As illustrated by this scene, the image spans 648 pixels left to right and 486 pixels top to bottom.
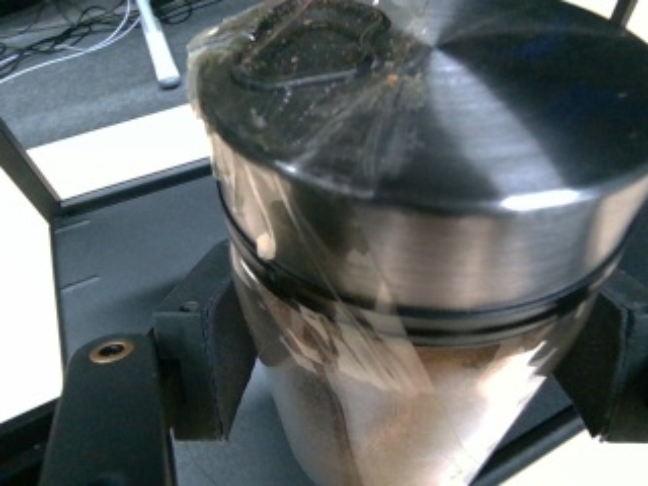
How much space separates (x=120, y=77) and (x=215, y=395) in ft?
6.015

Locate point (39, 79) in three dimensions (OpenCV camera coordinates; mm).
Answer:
(-1024, -590, 1666)

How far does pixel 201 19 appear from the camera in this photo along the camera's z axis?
1.827 metres

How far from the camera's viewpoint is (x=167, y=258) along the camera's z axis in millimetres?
225

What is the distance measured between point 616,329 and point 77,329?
0.686ft

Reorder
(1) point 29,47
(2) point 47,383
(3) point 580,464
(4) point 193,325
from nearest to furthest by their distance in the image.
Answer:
(4) point 193,325 → (3) point 580,464 → (2) point 47,383 → (1) point 29,47

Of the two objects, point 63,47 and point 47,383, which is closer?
point 47,383

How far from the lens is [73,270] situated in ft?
0.740

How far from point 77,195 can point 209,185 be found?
0.070 meters

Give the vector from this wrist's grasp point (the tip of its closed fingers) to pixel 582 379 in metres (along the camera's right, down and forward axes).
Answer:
(0.030, 0.018, -0.033)

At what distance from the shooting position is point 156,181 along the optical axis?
0.256 m

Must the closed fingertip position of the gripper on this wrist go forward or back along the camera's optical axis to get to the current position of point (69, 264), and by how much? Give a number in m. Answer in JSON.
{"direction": "forward", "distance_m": 0.116}

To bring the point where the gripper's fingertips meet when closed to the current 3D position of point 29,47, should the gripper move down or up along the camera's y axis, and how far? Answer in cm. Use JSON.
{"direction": "up", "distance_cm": 76.7}

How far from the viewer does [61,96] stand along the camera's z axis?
158.5 cm

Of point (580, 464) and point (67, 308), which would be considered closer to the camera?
point (580, 464)

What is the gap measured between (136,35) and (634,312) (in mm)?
2144

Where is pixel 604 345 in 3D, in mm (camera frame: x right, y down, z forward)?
(49, 18, 73)

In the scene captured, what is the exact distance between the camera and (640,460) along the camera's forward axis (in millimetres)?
155

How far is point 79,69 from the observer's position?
169.8 cm

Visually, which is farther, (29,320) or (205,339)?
(29,320)

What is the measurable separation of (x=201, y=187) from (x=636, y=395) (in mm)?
230

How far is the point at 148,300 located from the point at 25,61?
1.997 meters

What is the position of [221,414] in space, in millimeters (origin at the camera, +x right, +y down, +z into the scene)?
(-18, 30, 78)

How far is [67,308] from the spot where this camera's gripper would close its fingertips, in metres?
0.170

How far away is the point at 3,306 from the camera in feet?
0.733

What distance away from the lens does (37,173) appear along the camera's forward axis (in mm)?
245

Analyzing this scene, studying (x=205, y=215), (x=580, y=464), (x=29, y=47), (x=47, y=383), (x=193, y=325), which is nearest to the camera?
(x=193, y=325)
